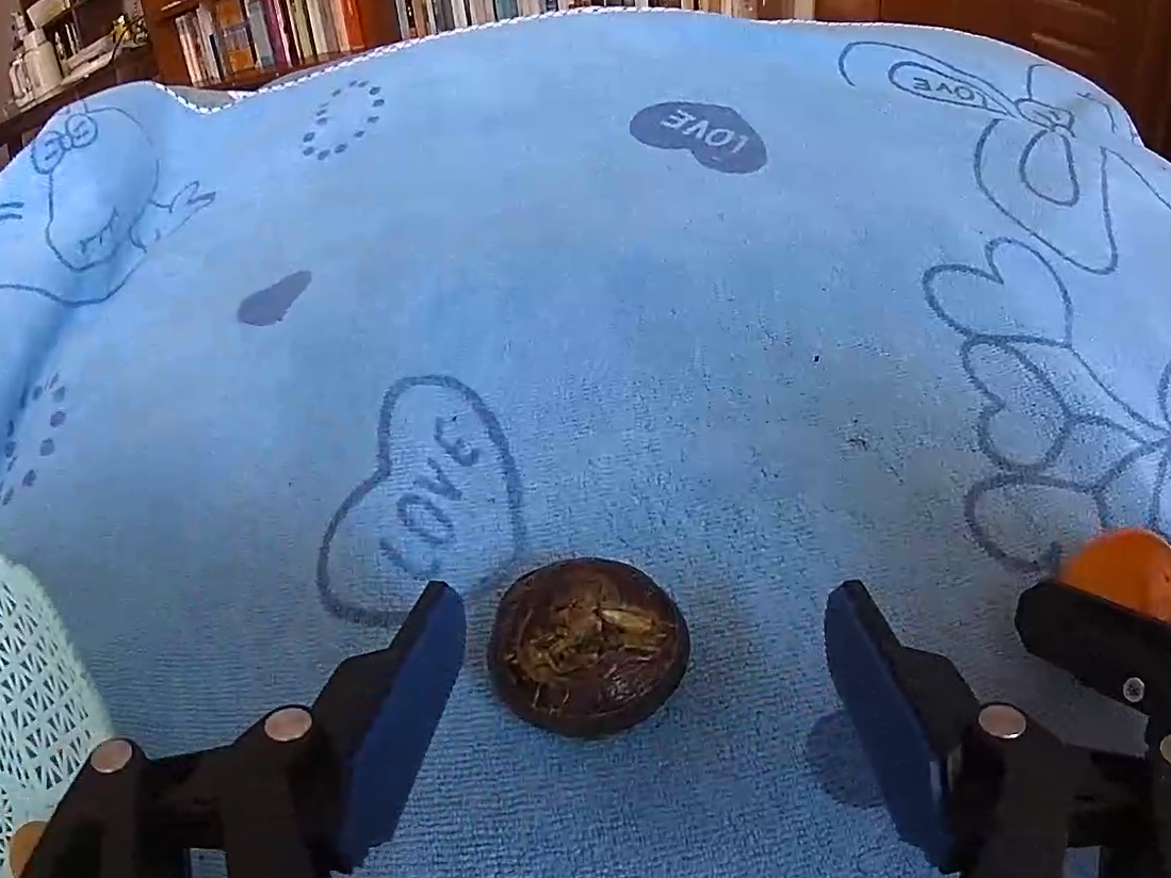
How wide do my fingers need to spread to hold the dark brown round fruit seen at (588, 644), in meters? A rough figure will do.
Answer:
My estimate is 0.04 meters.
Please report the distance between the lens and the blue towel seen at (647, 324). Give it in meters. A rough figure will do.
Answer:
Estimated at 0.21 meters.
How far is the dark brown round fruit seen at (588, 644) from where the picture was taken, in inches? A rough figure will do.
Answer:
Around 5 inches.
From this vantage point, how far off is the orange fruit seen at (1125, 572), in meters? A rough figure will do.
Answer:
Roughly 0.12 meters from the viewpoint.
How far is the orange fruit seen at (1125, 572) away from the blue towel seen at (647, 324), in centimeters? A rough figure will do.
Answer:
My estimate is 16 centimeters.
